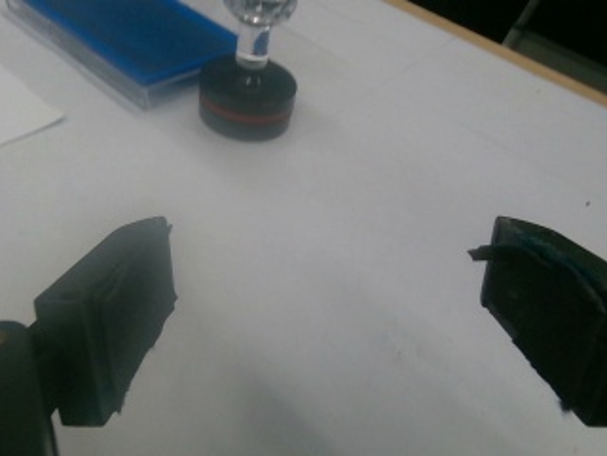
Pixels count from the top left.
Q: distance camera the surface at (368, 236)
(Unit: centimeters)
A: approximately 19.4 centimeters
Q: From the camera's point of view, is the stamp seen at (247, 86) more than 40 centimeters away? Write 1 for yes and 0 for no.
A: 0
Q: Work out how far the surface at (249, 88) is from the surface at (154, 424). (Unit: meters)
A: approximately 0.157 meters
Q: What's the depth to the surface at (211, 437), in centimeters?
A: approximately 12.4 centimeters
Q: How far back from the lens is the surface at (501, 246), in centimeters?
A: approximately 9.0 centimeters
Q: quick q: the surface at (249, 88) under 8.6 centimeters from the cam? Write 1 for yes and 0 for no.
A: 0
